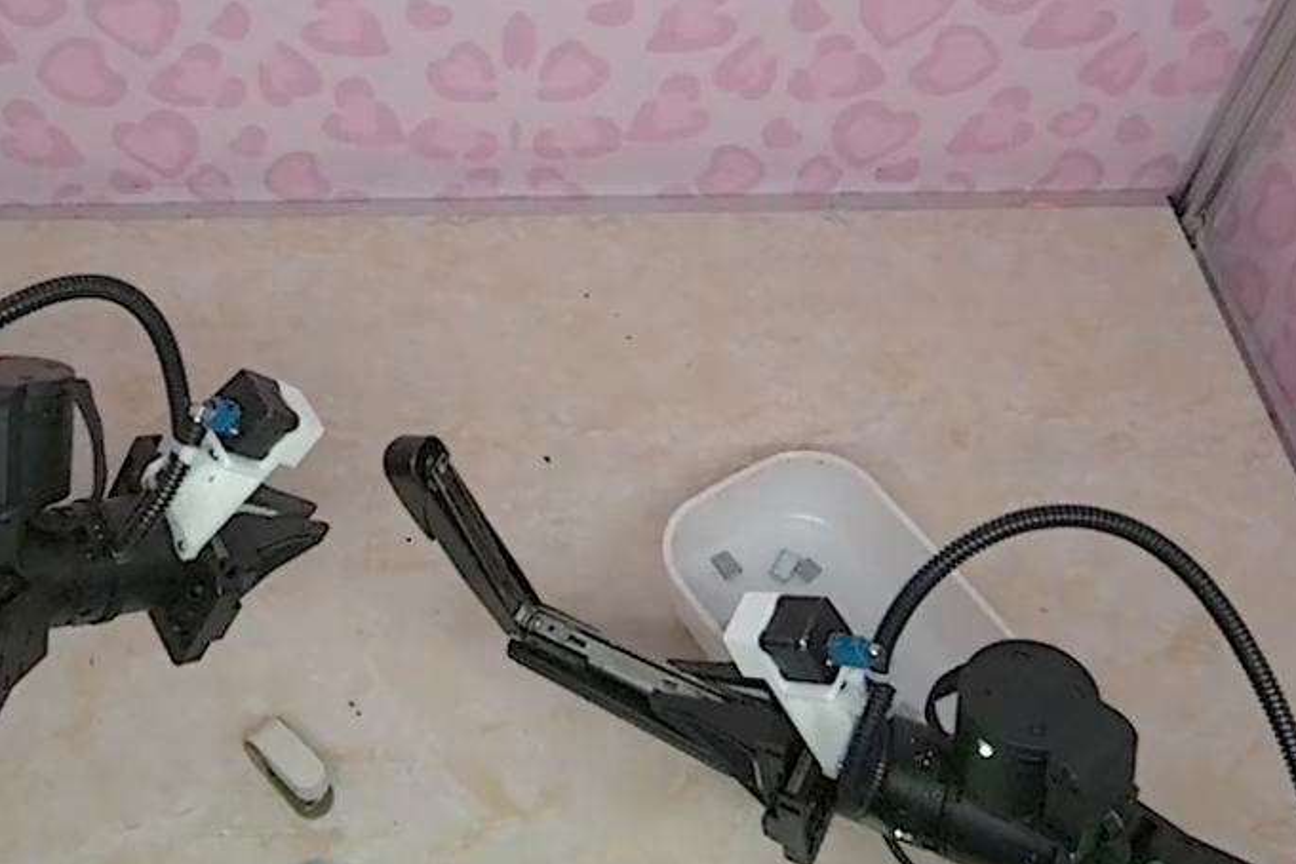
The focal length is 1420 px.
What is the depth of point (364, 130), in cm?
120.3
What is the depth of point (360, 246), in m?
1.210
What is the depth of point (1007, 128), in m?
1.211
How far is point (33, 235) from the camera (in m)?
1.230
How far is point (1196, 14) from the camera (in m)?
1.124
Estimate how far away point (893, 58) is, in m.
1.155
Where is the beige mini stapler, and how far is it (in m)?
(274, 746), 0.896 m
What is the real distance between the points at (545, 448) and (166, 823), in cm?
38.1
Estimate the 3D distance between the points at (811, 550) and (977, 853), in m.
0.363
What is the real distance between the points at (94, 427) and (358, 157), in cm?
62.7
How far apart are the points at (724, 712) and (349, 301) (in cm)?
55.4
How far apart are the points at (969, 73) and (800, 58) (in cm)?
14.3
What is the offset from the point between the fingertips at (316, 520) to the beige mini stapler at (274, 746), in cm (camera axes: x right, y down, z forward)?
-3.7, 15.8, 12.0
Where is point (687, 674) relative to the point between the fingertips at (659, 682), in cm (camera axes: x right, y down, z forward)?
1.4, -0.6, -1.0
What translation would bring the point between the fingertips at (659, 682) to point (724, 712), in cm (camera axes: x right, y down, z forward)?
2.6, 0.4, -4.7
